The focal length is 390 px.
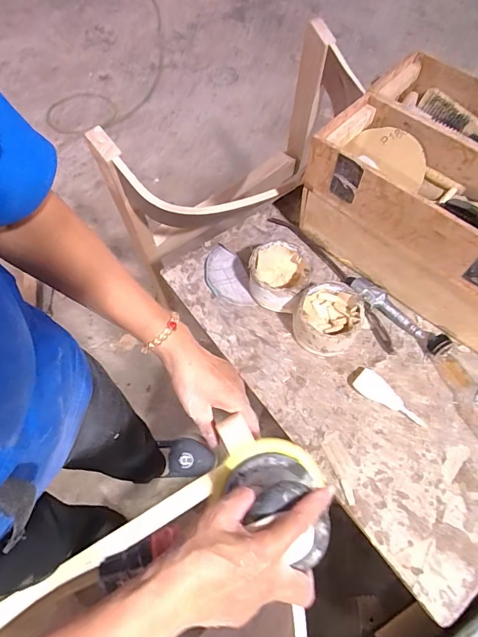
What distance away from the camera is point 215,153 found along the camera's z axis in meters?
1.597

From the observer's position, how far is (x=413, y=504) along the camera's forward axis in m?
0.439

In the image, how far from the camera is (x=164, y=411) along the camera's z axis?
1143 millimetres

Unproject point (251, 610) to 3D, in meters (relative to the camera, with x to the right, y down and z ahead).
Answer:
(0.010, 0.217, 0.301)

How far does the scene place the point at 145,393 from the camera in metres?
1.179

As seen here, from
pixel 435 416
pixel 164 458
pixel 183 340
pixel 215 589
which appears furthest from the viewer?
pixel 164 458

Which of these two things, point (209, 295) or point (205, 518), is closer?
point (205, 518)

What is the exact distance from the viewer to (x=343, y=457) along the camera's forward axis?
0.464 m

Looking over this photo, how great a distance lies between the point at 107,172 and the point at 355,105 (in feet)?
1.340

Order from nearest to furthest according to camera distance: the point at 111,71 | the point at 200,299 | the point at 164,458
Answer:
1. the point at 200,299
2. the point at 164,458
3. the point at 111,71

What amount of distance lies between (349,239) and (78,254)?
352 mm

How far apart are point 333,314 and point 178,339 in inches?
8.36

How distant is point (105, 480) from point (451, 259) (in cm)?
100.1

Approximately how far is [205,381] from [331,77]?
716mm

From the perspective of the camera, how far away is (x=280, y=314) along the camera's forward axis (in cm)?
54.7

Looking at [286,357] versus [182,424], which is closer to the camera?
[286,357]

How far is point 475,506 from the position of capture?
1.426ft

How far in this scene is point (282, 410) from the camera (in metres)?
0.490

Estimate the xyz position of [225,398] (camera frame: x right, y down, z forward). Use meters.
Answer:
(-0.014, 0.085, 0.422)

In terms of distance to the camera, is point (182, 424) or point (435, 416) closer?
point (435, 416)

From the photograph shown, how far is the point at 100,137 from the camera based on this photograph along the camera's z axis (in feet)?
1.984

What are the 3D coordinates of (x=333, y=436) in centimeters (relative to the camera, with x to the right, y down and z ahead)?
(11.4, 14.1, 47.4)

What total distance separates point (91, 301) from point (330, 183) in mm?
307
